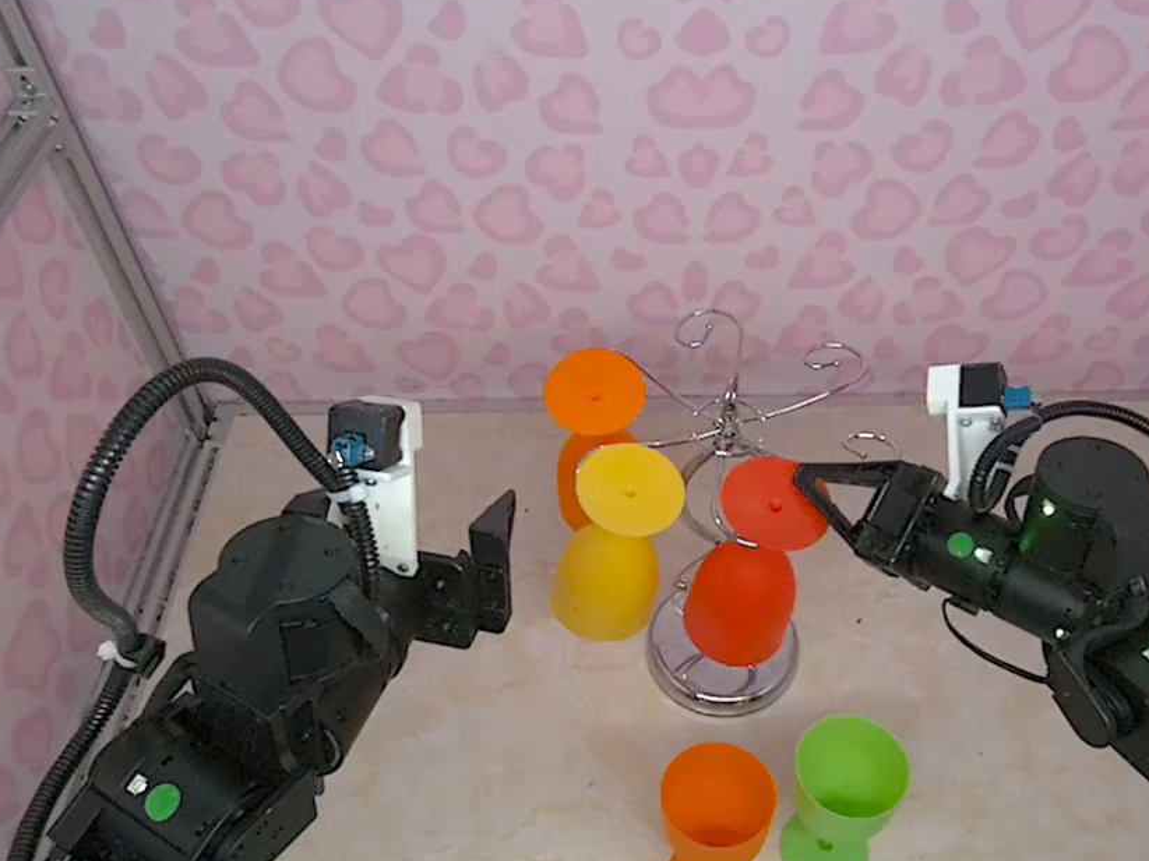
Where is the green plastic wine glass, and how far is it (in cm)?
(852, 770), 82.4 cm
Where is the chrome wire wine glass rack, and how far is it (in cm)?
(702, 438), 76.6 cm
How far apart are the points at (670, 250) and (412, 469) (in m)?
0.63
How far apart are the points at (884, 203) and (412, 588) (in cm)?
72.5
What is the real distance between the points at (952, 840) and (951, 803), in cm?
3.7
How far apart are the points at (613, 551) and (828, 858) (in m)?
0.33
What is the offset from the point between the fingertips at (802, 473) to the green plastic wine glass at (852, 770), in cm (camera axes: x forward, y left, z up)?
11.3, -5.7, -23.2
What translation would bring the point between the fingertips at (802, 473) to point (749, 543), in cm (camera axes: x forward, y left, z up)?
-3.2, 3.9, -4.6
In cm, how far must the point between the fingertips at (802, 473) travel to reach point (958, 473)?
11.2
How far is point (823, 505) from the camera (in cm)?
68.8
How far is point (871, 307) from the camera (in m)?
1.17
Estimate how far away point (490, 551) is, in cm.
57.3
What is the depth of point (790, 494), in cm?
70.3
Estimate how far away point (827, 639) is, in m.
1.02
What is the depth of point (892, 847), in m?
0.89
